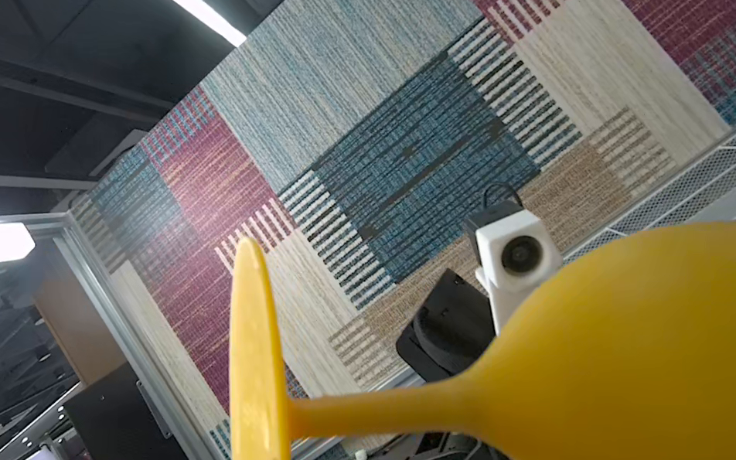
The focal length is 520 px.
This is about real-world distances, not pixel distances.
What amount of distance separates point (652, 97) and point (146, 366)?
2.725 feet

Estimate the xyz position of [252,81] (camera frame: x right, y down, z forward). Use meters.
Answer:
(-0.188, -0.222, 0.801)

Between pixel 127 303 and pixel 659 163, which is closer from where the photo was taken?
pixel 659 163

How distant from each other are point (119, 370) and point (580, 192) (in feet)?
2.676

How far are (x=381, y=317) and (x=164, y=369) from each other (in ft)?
1.223

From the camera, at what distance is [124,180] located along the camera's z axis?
0.832 meters

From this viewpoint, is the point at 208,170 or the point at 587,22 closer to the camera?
the point at 587,22

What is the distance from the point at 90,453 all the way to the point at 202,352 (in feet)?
0.883

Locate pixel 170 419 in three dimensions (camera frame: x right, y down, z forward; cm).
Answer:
(-32.4, 28.6, 82.1)

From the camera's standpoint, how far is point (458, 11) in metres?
0.773

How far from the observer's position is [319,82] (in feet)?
2.603

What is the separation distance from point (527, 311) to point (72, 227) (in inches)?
34.85

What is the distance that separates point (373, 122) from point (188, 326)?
17.03 inches

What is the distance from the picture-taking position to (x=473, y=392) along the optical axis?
126 millimetres

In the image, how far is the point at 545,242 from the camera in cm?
30.1

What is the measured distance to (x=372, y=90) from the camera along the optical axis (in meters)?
0.789

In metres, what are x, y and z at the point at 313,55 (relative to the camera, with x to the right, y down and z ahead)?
(-0.089, -0.254, 0.791)

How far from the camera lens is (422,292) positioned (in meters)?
0.808

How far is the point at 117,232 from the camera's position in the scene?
0.840 m

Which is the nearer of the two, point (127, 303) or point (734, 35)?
point (734, 35)

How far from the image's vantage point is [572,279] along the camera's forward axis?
134mm
